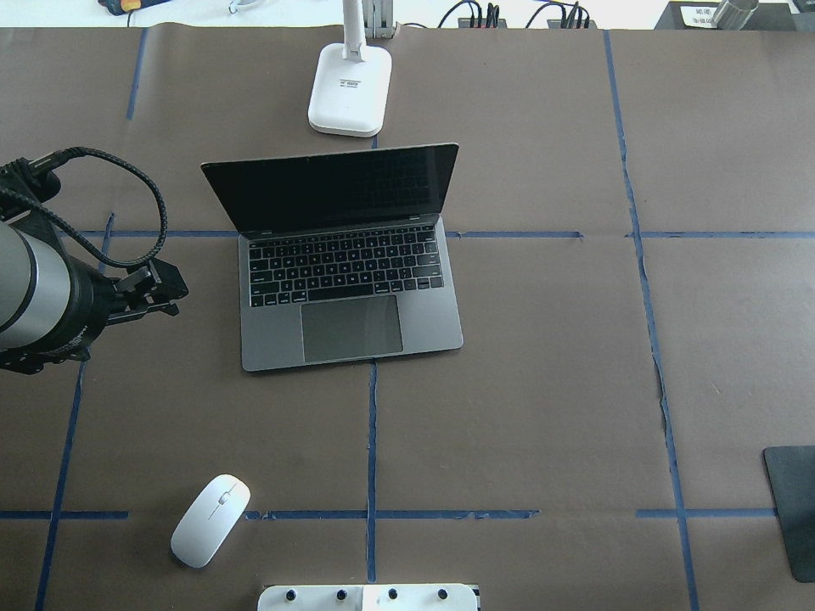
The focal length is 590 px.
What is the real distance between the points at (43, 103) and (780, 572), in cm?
126.7
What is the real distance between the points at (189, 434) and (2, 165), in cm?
46.4
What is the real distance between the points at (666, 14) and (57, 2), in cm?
119.9
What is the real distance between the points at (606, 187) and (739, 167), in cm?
21.7
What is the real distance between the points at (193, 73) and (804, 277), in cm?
101.6
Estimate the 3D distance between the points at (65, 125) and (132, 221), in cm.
22.9
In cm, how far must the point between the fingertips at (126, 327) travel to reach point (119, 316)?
8.8
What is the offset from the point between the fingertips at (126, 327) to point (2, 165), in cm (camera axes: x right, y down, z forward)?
-1.9, -11.9, -15.3
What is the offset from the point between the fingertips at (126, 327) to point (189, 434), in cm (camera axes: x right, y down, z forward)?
-1.5, 15.0, 22.5
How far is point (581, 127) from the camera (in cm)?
97.5
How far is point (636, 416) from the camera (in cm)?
80.0
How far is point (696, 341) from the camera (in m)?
0.841
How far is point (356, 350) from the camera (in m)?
0.825
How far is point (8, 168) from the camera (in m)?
0.416
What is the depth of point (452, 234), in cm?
89.7
